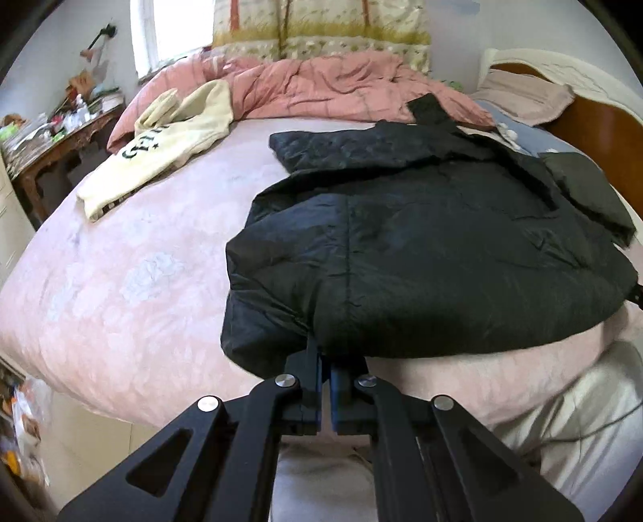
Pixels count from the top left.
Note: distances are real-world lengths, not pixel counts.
[request] Pixel 201,178 and pixel 235,371: distance?
[reply] 36.3 centimeters
[request] how far is pixel 149,182 from pixel 217,141 in real life
[reply] Roughly 21.8 centimeters in a straight line.
[request] What distance is there between pixel 201,404 and pixel 357,380?
[reply] roughly 5.5 centimeters
[request] Is it more than 20 centimeters from the camera to pixel 149,182? True or false?
[reply] true
[request] Pixel 357,380 or pixel 235,371, farther from camera?
[reply] Farther: pixel 235,371
[request] Depth to pixel 175,367, please.
[reply] It's roughly 16.7 centimeters from the lens.
[request] Find the depth of pixel 201,404.
[reply] It's roughly 6.4 centimeters from the lens.
[request] What depth does the camera see pixel 217,141 at?
[reply] The camera is 54.0 centimeters from pixel 217,141.
